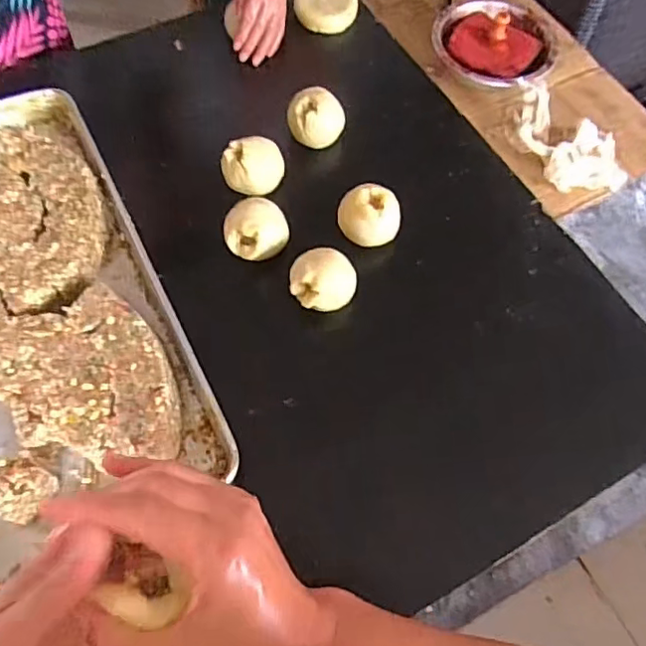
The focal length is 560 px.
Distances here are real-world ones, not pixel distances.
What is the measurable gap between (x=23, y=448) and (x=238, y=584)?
0.391 metres

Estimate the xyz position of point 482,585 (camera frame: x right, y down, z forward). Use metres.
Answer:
(0.164, 0.270, 0.579)

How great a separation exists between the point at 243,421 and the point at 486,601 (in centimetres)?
31.8

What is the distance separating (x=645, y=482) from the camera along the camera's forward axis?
0.628m

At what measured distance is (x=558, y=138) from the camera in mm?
815

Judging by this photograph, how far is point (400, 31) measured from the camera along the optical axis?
35.52 inches

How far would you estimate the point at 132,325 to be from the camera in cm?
61.4

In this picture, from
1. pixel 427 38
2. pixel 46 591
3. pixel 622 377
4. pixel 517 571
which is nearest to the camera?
pixel 46 591

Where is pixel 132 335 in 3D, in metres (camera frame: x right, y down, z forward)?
(-0.205, 0.013, 0.607)

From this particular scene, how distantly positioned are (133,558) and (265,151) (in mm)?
565

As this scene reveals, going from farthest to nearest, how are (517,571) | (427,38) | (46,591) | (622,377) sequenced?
1. (427,38)
2. (622,377)
3. (517,571)
4. (46,591)

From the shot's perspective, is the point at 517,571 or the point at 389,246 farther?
the point at 389,246

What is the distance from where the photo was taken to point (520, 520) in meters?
0.608

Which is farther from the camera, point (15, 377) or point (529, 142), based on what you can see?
point (529, 142)

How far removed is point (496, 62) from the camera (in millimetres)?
833

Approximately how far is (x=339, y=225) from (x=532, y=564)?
44.4 cm

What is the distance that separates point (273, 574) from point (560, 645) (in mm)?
1174

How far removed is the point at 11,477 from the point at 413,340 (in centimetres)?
45.6

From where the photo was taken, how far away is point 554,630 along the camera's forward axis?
1.183 m

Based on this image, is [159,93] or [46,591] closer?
[46,591]

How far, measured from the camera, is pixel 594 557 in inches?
49.85

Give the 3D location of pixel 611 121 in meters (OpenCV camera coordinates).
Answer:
(0.428, -0.298, 0.835)

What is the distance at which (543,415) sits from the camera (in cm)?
64.7
